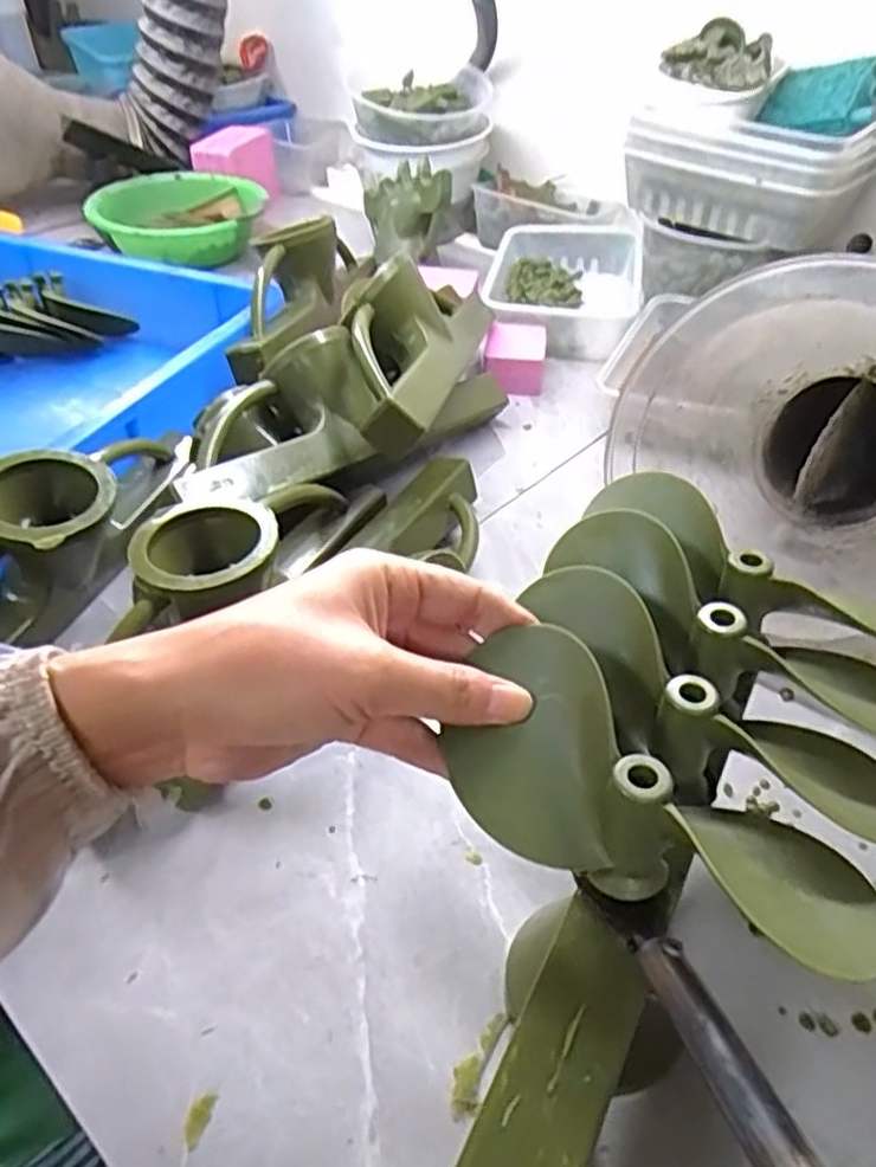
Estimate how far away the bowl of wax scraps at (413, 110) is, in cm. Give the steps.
Endpoints: (355, 128), (492, 94)
Actual size ≈ 16.2 cm
Size in the image = √((492 - 355)² + (128 - 94)²) = 141 px
Focal length ≈ 800 px
Distance from the camera = focal length · actual size / size in the image = 800 · 16.2 / 141 = 91.9 cm
